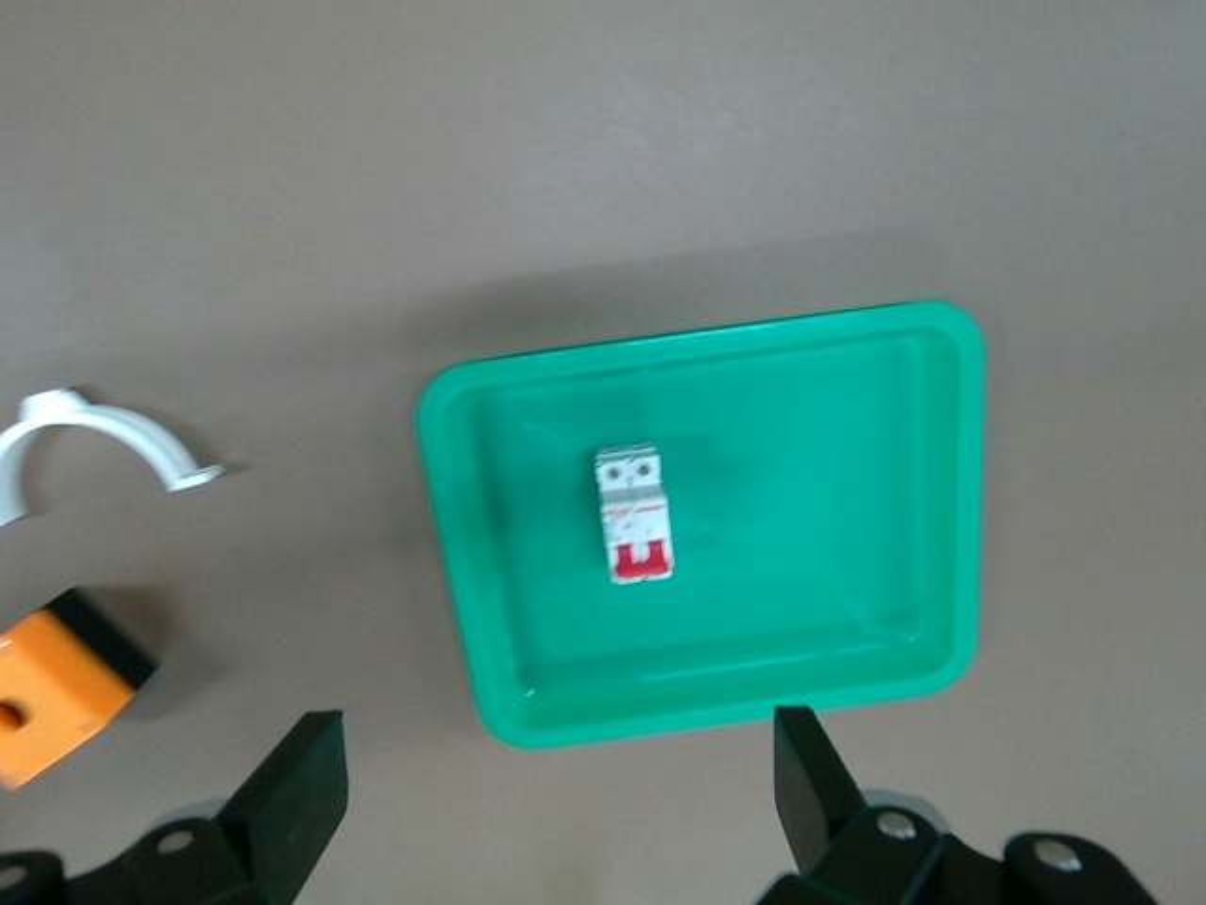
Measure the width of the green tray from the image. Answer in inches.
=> about 13.1 in
